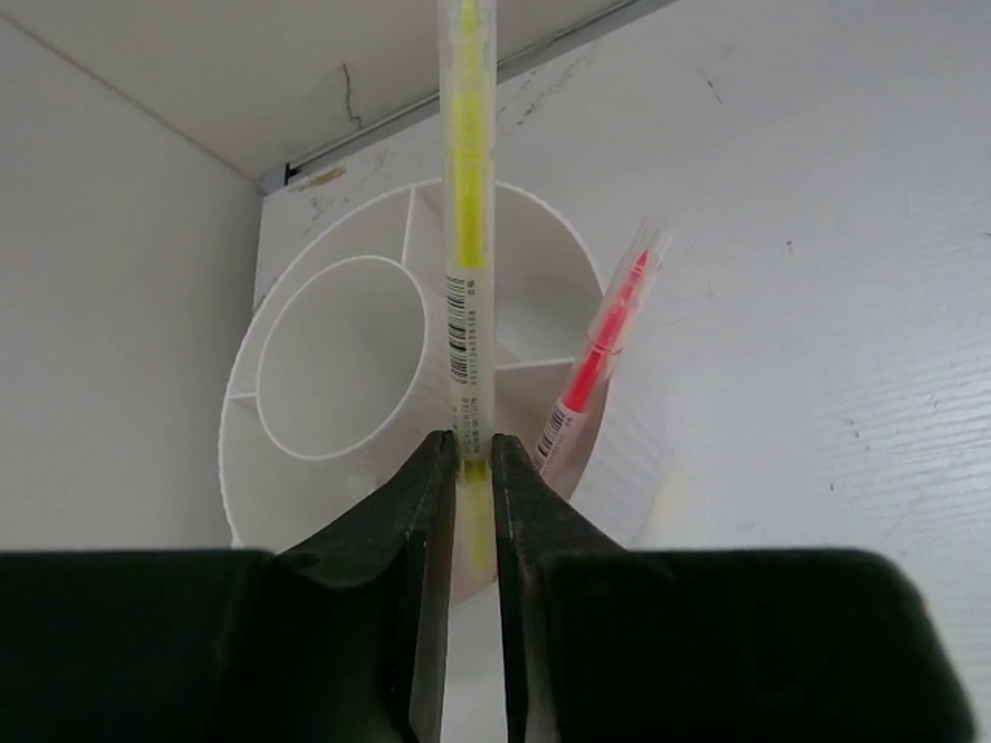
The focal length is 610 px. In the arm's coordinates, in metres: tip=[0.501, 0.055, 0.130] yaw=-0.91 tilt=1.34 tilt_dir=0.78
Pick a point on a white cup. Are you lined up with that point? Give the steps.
White cup: pixel (352, 370)
Going straight down, the gripper lands at: (476, 446)
Gap right in the image ≈ -0.056 m
Gap up in the image ≈ 0.040 m
Image right, in the arm's axes = (cos(yaw), sin(yaw)) = (cos(-0.91), sin(-0.91)) = (0.614, -0.790)
Image up, in the arm's axes = (-sin(yaw), cos(yaw)) = (0.790, 0.614)
Move = gap right * image right + gap up * image up = -0.056 * (0.614, -0.790) + 0.040 * (0.790, 0.614) = (-0.003, 0.069) m
Goal = tip + move = (0.501, 0.055) + (-0.003, 0.069) = (0.498, 0.124) m
Length of the move = sqrt((-0.003)^2 + 0.069^2) = 0.069 m
Lined up (within 0.02 m)? 0.069 >= 0.02, so no
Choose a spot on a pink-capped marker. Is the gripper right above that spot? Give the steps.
Pink-capped marker: pixel (635, 274)
Going straight down, the gripper lands at: (476, 446)
Gap right in the image ≈ 0.045 m
Gap up in the image ≈ 0.035 m
Image right, in the arm's axes = (cos(yaw), sin(yaw)) = (cos(-0.91), sin(-0.91)) = (0.614, -0.790)
Image up, in the arm's axes = (-sin(yaw), cos(yaw)) = (0.790, 0.614)
Move = gap right * image right + gap up * image up = 0.045 * (0.614, -0.790) + 0.035 * (0.790, 0.614) = (0.055, -0.014) m
Goal = tip + move = (0.501, 0.055) + (0.055, -0.014) = (0.556, 0.041) m
Length of the move = sqrt(0.055^2 + (-0.014)^2) = 0.057 m
Lined up (within 0.02 m)? 0.057 >= 0.02, so no
